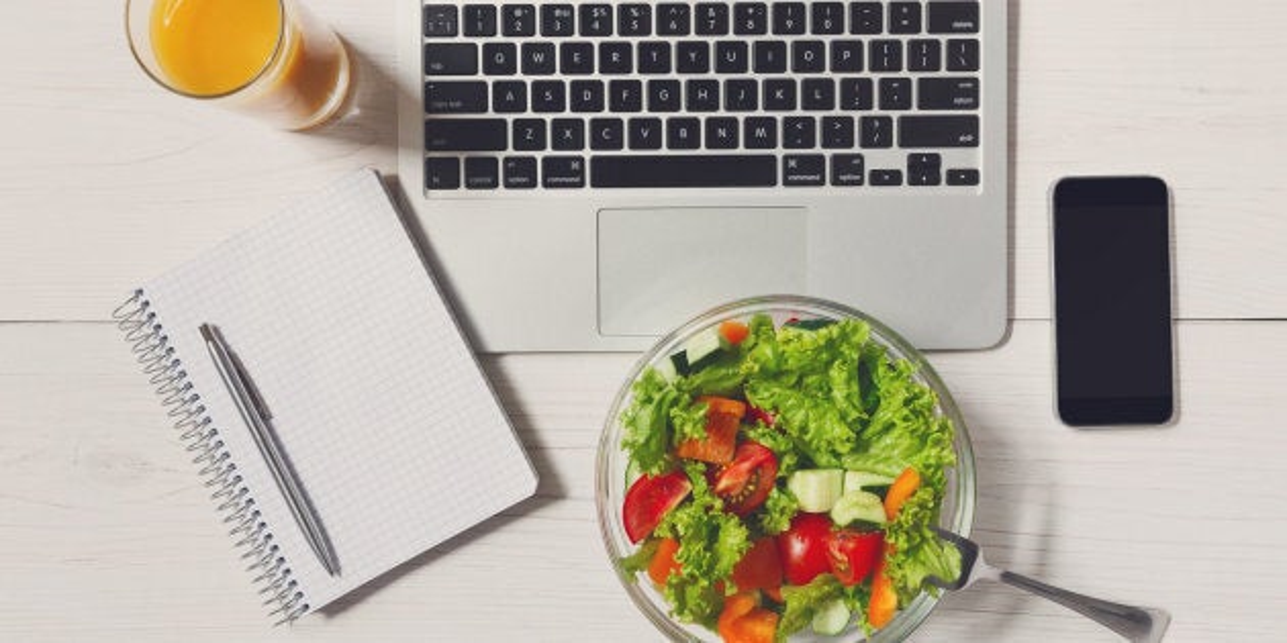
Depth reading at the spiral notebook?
About 908 mm from the camera.

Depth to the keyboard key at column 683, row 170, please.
I'd estimate 897 mm.

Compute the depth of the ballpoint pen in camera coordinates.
Maybe 905 mm.

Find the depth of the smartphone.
About 910 mm.

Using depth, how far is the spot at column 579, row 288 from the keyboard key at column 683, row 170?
Roughly 83 mm in a straight line.

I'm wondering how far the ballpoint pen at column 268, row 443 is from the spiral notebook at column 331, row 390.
About 43 mm.

